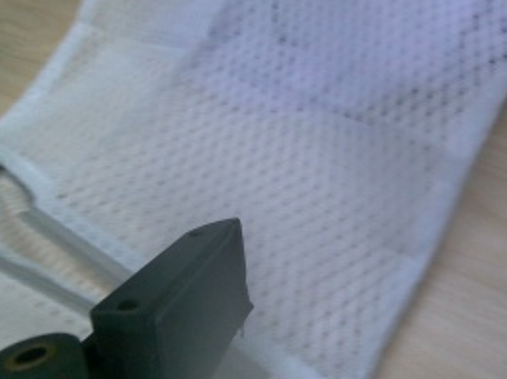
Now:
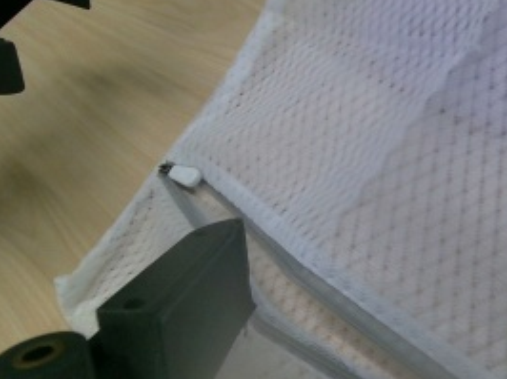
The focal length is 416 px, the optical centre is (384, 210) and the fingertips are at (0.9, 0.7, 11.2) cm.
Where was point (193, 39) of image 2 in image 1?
[23, 51]
